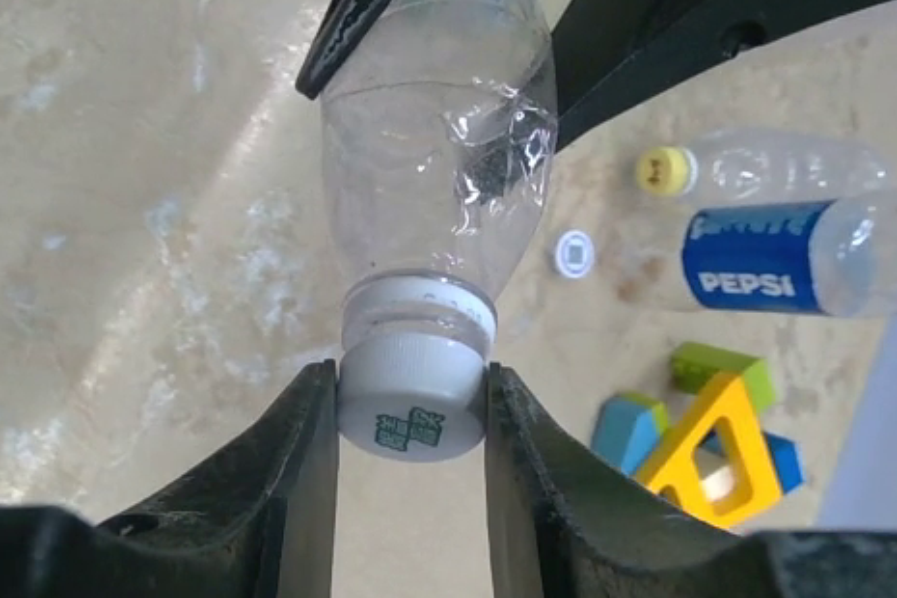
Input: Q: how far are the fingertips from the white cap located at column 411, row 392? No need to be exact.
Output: 1 centimeter
